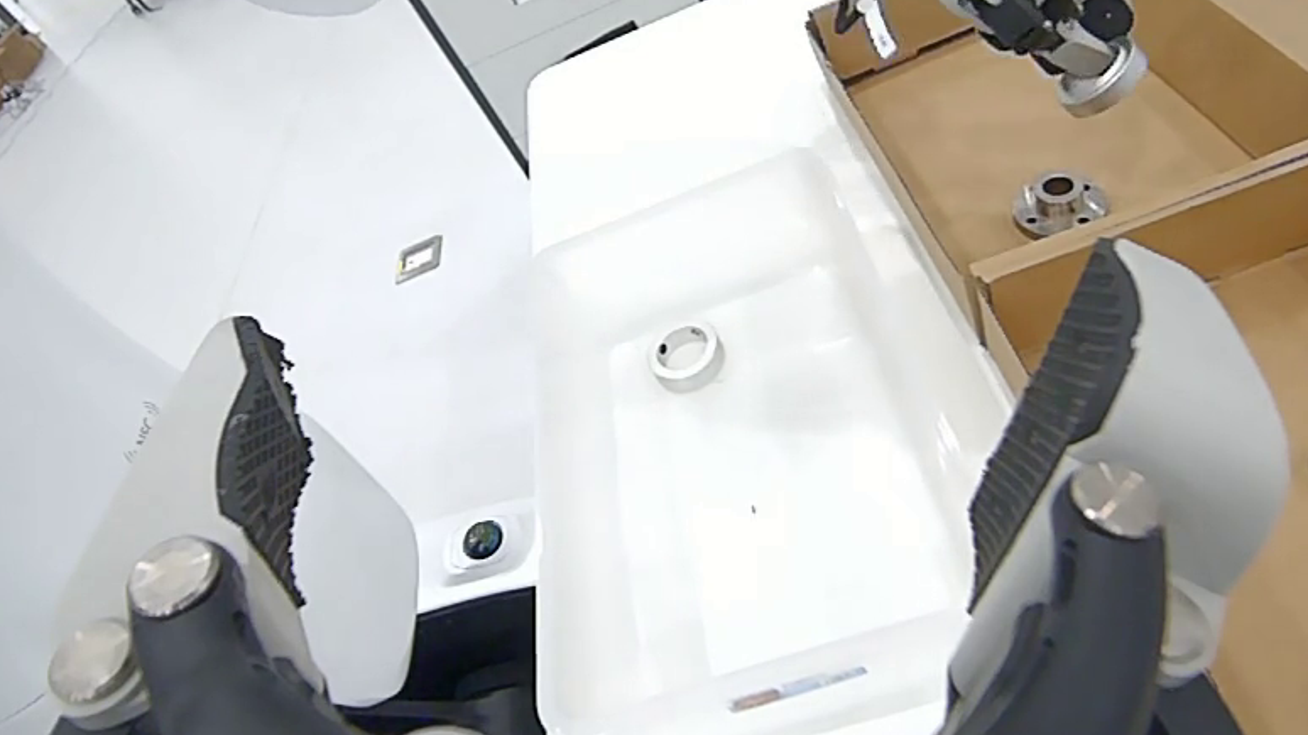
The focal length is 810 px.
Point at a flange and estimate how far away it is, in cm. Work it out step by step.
Pixel: (1046, 203)
Edge pixels: (1012, 217), (1100, 188)
Span in the image = sqrt((1100 - 1012)^2 + (217 - 188)^2) = 93 px
Real span ≈ 5.7 cm
Depth = focal length * real span / span in the image = 810 * 5.7 / 93 = 49.6 cm
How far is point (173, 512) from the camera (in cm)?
8.5
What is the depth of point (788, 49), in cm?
74.8
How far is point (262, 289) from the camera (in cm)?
227.4
